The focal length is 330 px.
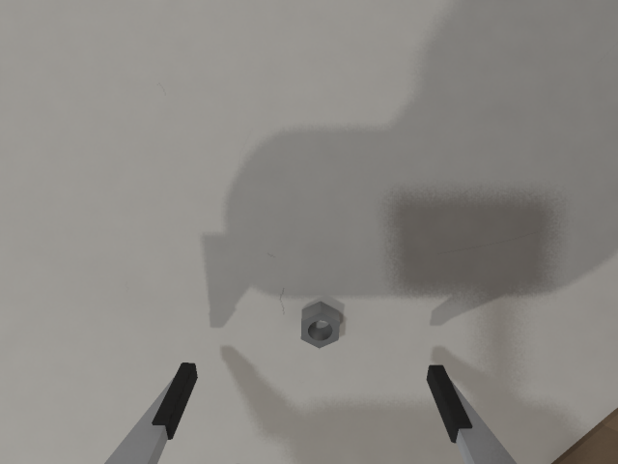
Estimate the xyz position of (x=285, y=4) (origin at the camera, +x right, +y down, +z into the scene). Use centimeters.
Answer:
(-0.7, -7.1, 10.4)

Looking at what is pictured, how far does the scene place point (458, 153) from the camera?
121 millimetres

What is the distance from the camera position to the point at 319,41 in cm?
10.8

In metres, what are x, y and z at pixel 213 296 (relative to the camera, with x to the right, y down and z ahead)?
(-0.041, 0.028, 0.142)

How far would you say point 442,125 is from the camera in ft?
0.385

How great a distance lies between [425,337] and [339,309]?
0.140ft

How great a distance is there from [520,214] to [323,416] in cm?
13.2

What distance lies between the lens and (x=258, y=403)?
165 mm

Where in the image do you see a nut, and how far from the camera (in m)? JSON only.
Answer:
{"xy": [320, 333], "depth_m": 0.145}

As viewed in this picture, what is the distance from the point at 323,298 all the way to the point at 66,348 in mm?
121

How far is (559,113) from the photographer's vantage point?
11.6 centimetres

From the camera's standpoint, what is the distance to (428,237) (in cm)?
13.3

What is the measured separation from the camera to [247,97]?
114 millimetres

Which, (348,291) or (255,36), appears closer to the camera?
(255,36)

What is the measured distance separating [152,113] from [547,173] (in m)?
0.146

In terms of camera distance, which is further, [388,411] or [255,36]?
[388,411]

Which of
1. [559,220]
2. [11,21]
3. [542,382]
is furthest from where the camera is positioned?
[542,382]

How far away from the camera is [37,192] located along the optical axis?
0.125 m
